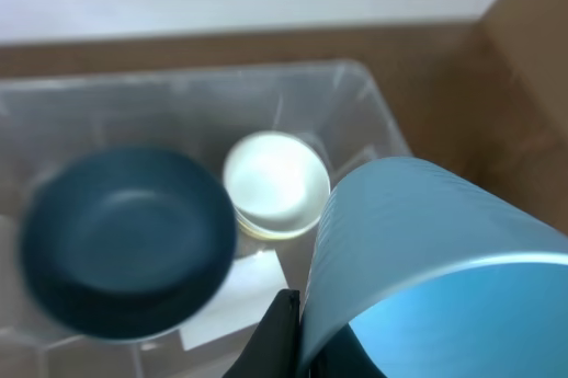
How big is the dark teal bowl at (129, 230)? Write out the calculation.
Physical size ≈ 16.4 cm
Edge pixels: (128, 148), (128, 340)
Size in pixels = 340 - 148 = 192 px
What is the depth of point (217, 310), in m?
0.37
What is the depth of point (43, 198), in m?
0.28
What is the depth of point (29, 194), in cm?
34.7
